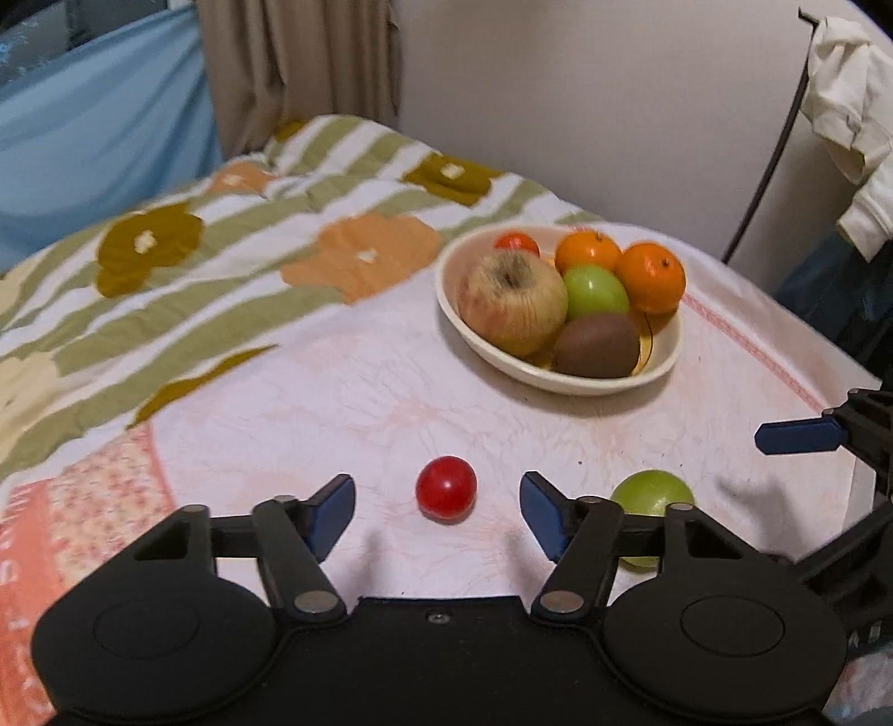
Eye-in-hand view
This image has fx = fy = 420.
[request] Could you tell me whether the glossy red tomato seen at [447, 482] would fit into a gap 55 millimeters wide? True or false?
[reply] true
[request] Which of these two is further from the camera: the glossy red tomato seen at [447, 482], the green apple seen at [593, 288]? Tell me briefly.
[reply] That's the green apple.
